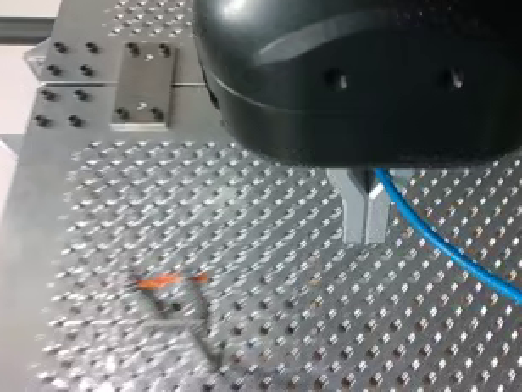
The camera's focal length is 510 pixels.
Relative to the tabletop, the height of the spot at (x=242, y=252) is 0.0 centimetres.
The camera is 39.0 centimetres above the tabletop.
